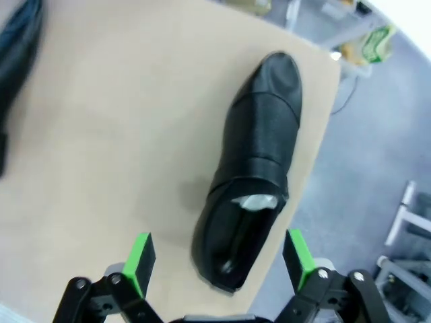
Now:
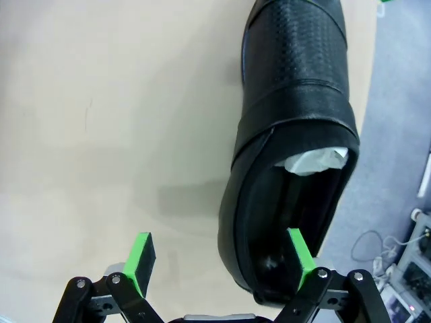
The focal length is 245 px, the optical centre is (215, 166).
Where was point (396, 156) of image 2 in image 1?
[366, 206]
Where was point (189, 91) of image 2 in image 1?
[186, 144]
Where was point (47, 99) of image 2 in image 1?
[83, 129]
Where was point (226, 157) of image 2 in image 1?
[205, 192]
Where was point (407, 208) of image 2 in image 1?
[374, 254]
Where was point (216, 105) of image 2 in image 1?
[203, 156]
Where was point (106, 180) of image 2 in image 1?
[118, 195]
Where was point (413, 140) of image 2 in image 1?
[384, 192]
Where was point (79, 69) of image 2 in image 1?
[111, 113]
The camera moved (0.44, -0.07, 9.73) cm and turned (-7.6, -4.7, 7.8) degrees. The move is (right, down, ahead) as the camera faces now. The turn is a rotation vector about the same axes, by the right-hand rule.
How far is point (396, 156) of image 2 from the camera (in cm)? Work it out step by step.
Match in image 1: (366, 206)
Lens distortion: too large to triangulate
Estimated depth ~ 122.3 cm
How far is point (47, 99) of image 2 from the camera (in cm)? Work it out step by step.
Match in image 1: (83, 129)
Lens distortion: too large to triangulate
Estimated depth ~ 18.1 cm
